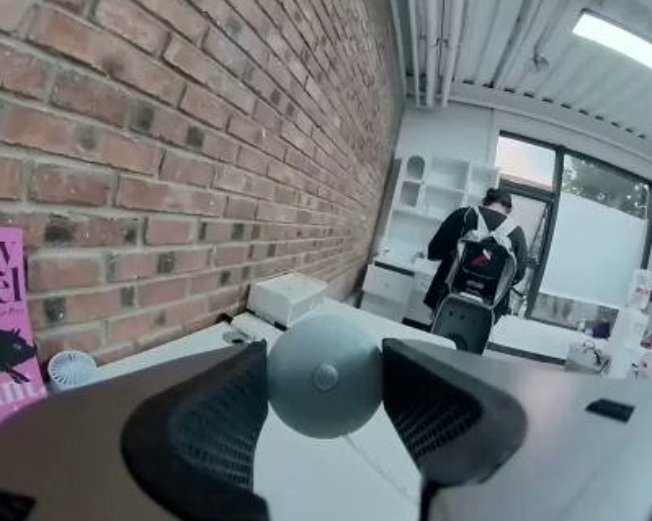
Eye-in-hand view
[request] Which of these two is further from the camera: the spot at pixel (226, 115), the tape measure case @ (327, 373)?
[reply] The spot at pixel (226, 115).
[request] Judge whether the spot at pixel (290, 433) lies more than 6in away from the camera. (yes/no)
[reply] Yes
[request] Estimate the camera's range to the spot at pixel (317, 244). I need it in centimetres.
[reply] Close to 112.1cm.
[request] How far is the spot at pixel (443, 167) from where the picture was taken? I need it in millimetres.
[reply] The camera is 2315mm from the spot at pixel (443, 167).
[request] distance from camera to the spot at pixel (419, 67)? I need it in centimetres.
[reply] I'd say 170.4cm.
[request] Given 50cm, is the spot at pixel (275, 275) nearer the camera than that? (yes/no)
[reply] No
